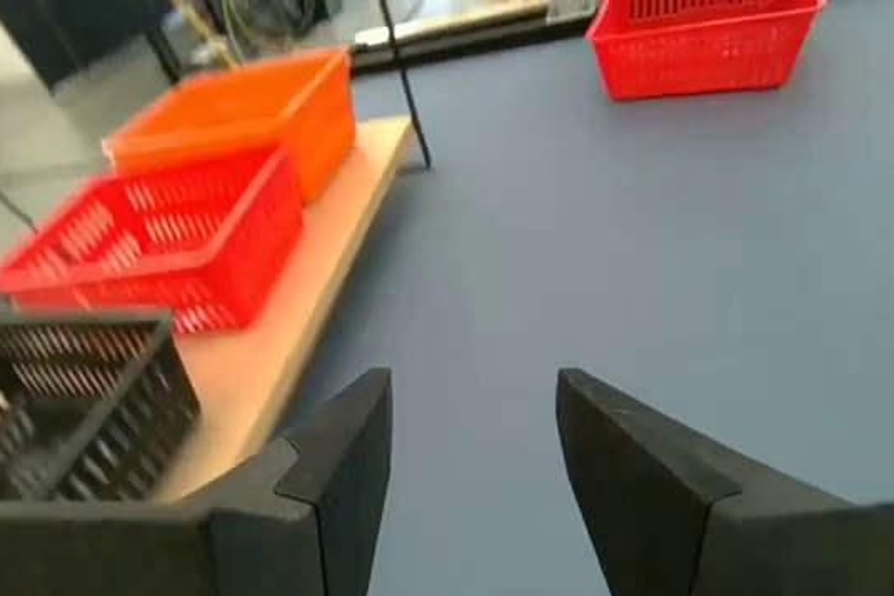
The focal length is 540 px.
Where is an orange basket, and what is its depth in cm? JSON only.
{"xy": [242, 92], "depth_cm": 41.0}
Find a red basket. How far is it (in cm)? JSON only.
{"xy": [679, 47], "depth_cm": 39.3}
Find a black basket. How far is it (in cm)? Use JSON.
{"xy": [45, 408], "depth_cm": 28.1}
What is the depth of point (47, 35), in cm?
404.5
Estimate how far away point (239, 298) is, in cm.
27.7
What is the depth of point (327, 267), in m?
0.308
